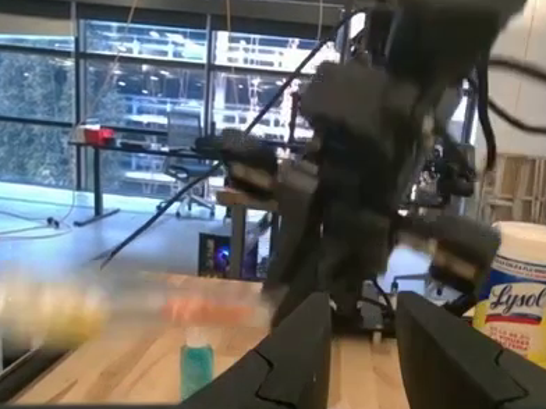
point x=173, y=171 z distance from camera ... 488cm.
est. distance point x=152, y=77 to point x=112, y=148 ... 86cm.
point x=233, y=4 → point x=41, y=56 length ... 210cm.
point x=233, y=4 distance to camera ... 465cm.
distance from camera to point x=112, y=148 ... 473cm.
